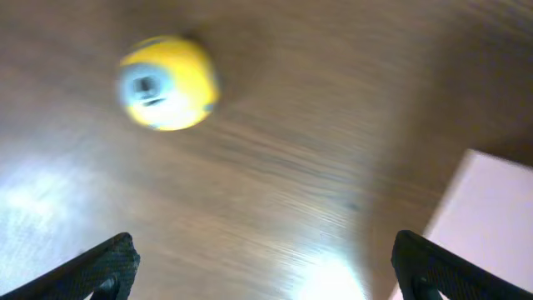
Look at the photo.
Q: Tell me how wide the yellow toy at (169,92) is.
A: roughly 58 millimeters
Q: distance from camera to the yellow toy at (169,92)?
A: roughly 154 millimeters
